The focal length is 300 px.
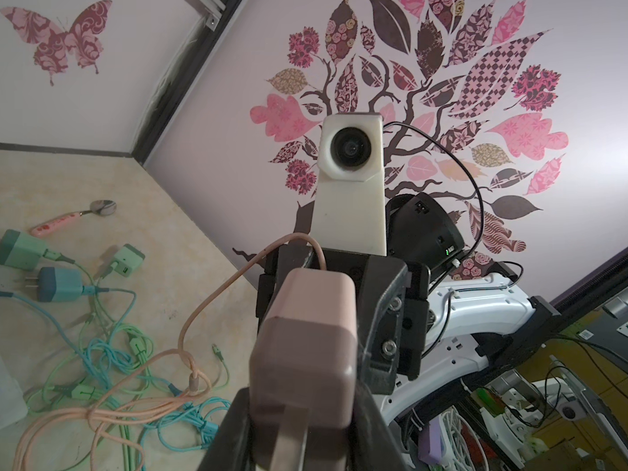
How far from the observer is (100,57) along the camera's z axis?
606 millimetres

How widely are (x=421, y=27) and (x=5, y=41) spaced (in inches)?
31.63

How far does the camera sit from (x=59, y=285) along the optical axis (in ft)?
1.27

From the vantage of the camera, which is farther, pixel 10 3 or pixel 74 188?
pixel 74 188

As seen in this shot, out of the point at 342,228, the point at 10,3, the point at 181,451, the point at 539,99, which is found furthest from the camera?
the point at 539,99

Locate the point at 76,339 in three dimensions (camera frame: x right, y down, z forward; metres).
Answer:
(-0.324, 0.132, 0.385)

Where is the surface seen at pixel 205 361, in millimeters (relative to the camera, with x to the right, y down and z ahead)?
(-193, 209, 515)

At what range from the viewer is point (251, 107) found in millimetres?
805

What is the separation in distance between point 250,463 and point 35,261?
1.605ft

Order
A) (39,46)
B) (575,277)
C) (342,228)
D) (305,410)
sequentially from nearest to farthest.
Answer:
(305,410) < (342,228) < (39,46) < (575,277)

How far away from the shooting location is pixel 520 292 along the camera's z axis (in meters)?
0.41

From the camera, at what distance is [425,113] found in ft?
2.39

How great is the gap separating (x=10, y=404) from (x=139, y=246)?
346 mm

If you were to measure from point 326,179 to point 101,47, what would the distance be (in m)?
0.70

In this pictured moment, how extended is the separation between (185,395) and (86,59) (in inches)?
25.42

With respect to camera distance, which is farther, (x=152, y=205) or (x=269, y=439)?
(x=152, y=205)

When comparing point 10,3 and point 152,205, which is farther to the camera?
point 152,205

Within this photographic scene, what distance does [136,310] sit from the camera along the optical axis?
0.48 meters

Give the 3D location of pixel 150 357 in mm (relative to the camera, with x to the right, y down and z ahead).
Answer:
(-253, 176, 444)

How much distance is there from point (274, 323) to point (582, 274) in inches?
35.20

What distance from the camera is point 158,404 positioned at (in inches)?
16.00

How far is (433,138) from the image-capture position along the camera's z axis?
717 mm

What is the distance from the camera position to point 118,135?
0.77m
